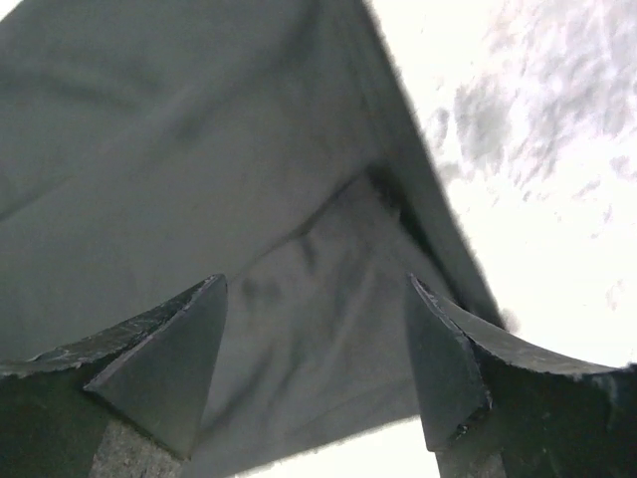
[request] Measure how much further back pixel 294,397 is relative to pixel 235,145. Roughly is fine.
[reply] Depth difference is 2 inches.
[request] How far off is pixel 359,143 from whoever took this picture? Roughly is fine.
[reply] Approximately 8 inches.
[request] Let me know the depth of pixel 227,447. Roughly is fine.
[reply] I'd say 11 inches.
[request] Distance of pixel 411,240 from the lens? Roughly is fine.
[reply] I'd estimate 8 inches.
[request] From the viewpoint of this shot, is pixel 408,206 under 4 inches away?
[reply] no
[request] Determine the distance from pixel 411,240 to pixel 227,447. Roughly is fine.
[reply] My estimate is 8 inches.
